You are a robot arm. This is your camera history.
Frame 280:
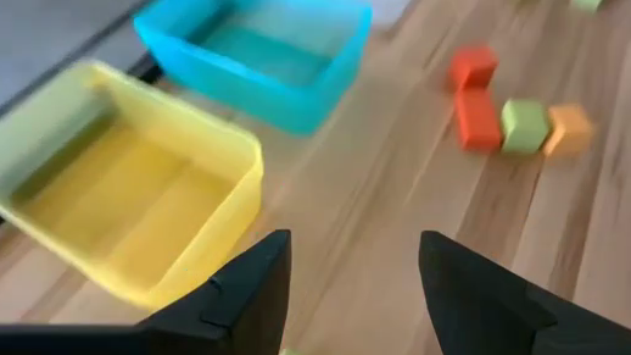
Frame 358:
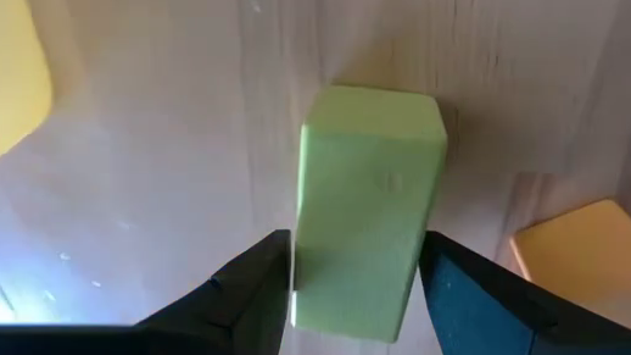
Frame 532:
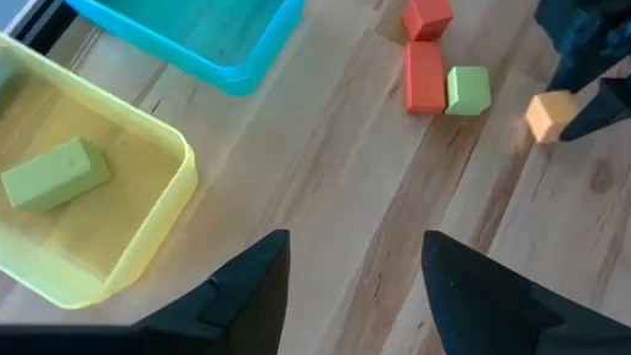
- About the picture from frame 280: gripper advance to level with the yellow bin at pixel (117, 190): 20.4 cm
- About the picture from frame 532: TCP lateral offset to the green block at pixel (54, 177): Left 20.7 cm
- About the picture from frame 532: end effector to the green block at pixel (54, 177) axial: 16.8 cm
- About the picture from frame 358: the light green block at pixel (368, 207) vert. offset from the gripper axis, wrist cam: Up 2.1 cm
